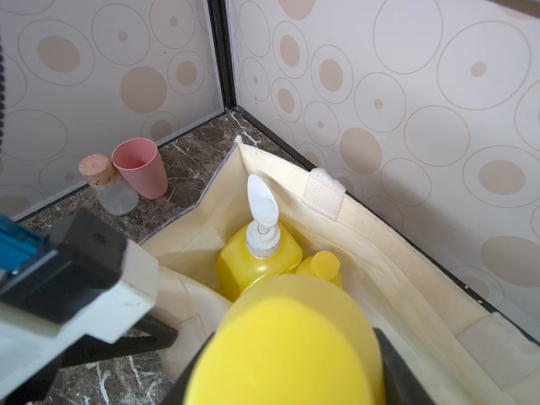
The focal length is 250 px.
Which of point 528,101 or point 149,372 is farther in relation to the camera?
point 149,372

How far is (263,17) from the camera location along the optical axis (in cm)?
53.3

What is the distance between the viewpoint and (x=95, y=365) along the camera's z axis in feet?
1.340

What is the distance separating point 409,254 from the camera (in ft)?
0.651

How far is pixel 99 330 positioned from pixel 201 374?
7.7cm

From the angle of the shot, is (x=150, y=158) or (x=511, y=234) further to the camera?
(x=150, y=158)

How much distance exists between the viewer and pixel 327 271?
0.781 feet

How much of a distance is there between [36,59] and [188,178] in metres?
0.305

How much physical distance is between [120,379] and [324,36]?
61.9 centimetres

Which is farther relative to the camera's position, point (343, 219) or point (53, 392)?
point (53, 392)

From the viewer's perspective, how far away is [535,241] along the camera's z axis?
1.167 ft

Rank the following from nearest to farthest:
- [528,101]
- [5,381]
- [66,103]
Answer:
1. [5,381]
2. [528,101]
3. [66,103]

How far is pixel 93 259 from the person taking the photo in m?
0.103

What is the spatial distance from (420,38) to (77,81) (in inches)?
24.16

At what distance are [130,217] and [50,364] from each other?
17.57 inches

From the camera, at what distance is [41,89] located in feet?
1.637

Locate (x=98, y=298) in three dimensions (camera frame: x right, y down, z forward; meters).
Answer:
(-0.068, 0.036, 0.108)

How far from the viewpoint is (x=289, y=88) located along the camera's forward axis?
0.589m

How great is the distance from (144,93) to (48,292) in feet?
2.055

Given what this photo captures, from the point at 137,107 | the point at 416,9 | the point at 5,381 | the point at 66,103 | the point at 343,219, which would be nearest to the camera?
the point at 5,381

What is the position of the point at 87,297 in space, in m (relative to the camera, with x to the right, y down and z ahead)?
(-0.071, 0.035, 0.108)

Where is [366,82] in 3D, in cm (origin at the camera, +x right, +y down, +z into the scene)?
(17.5, -20.3, 43.7)

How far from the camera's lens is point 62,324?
0.112m
